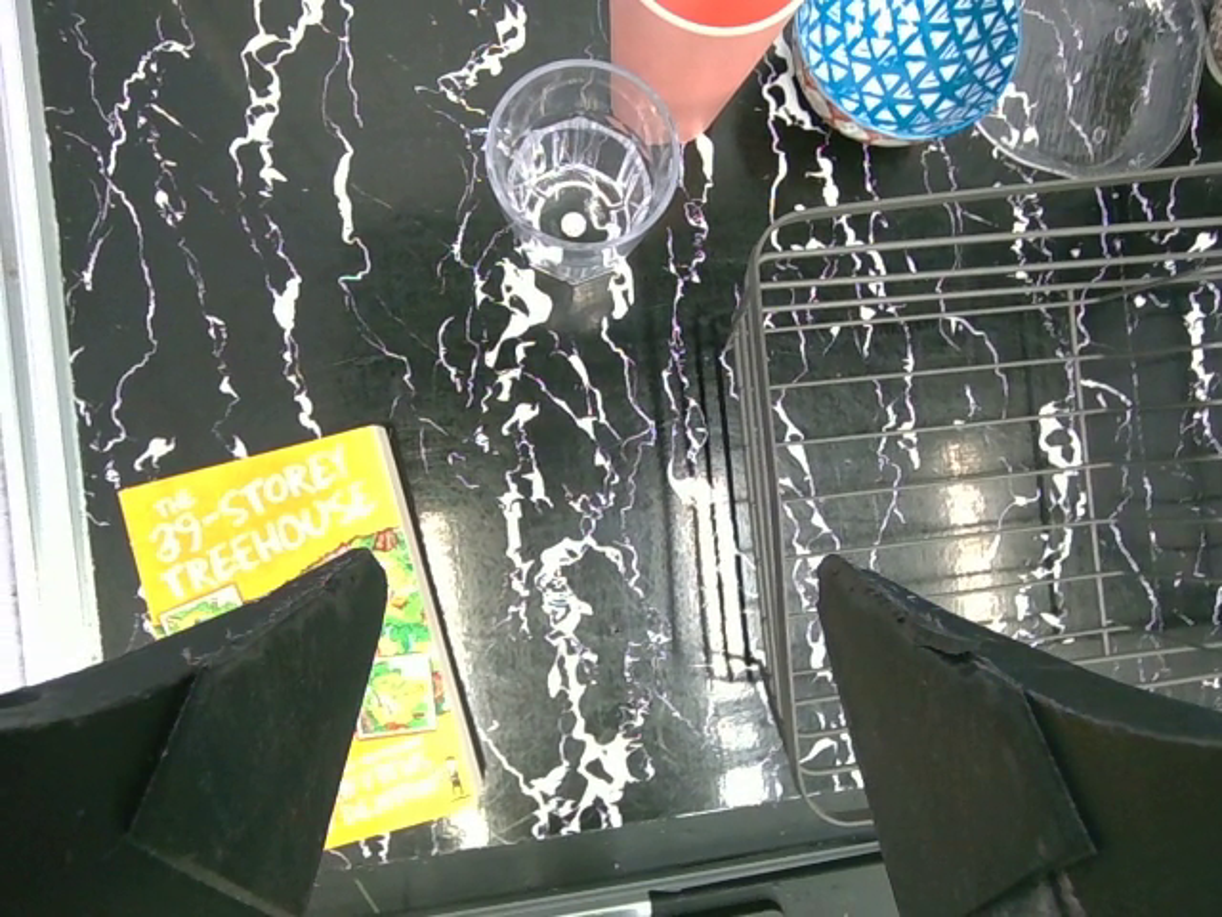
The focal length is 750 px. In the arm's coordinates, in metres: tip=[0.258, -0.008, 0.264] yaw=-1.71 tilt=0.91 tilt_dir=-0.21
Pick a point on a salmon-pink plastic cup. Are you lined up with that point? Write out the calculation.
Salmon-pink plastic cup: at (694, 48)
Going straight down, the gripper lands at: (564, 520)
Error right in the image ≈ 0.046 m
Error up in the image ≈ 0.193 m
Image right, in the arm's axes = (cos(yaw), sin(yaw)) = (cos(-1.71), sin(-1.71)) = (-0.139, -0.990)
Image up, in the arm's axes = (-sin(yaw), cos(yaw)) = (0.990, -0.139)
Move = error right × image right + error up × image up = 0.046 × (-0.139, -0.990) + 0.193 × (0.990, -0.139) = (0.185, -0.072) m
Goal = tip + move = (0.258, -0.008) + (0.185, -0.072) = (0.443, -0.080) m
Length of the move = √(0.185² + (-0.072)²) = 0.199 m
Lined up (within 0.02 m)? 0.199 ≥ 0.02, so no
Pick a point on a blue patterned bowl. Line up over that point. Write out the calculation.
Blue patterned bowl: at (888, 67)
Going straight down, the gripper lands at: (564, 520)
Error right in the image ≈ 0.167 m
Error up in the image ≈ 0.242 m
Image right, in the arm's axes = (cos(yaw), sin(yaw)) = (cos(-1.71), sin(-1.71)) = (-0.139, -0.990)
Image up, in the arm's axes = (-sin(yaw), cos(yaw)) = (0.990, -0.139)
Move = error right × image right + error up × image up = 0.167 × (-0.139, -0.990) + 0.242 × (0.990, -0.139) = (0.216, -0.199) m
Goal = tip + move = (0.258, -0.008) + (0.216, -0.199) = (0.474, -0.207) m
Length of the move = √(0.216² + (-0.199)²) = 0.294 m
Lined up to begin with (within 0.02 m)? 0.294 ≥ 0.02, so no
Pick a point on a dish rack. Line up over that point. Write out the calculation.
Dish rack: at (978, 373)
Going straight down, the gripper lands at: (564, 520)
Error right in the image ≈ 0.237 m
Error up in the image ≈ 0.087 m
Image right, in the arm's axes = (cos(yaw), sin(yaw)) = (cos(-1.71), sin(-1.71)) = (-0.139, -0.990)
Image up, in the arm's axes = (-sin(yaw), cos(yaw)) = (0.990, -0.139)
Move = error right × image right + error up × image up = 0.237 × (-0.139, -0.990) + 0.087 × (0.990, -0.139) = (0.053, -0.247) m
Goal = tip + move = (0.258, -0.008) + (0.053, -0.247) = (0.311, -0.255) m
Length of the move = √(0.053² + (-0.247)²) = 0.253 m
Lined up to begin with (within 0.02 m)? 0.253 ≥ 0.02, so no
